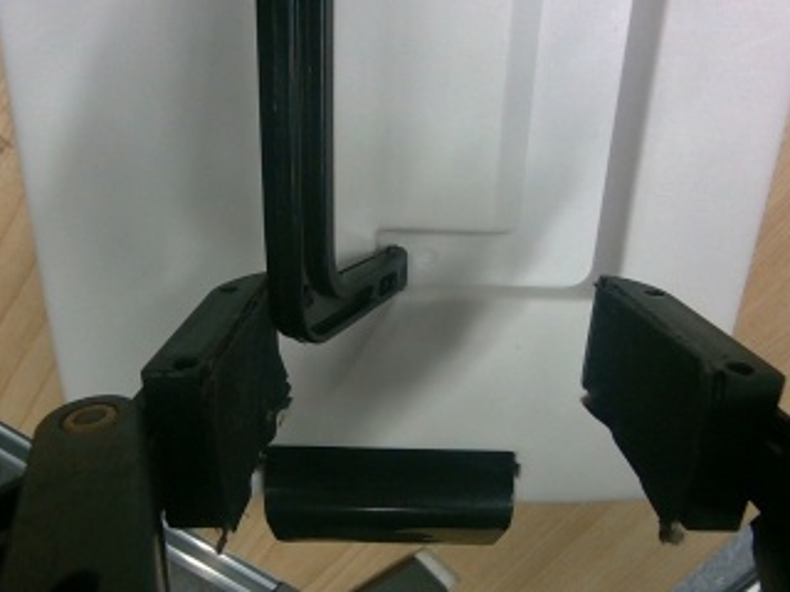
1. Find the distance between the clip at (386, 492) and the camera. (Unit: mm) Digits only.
145
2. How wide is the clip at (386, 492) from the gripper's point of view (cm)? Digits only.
2.6
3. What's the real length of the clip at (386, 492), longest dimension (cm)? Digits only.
6.7
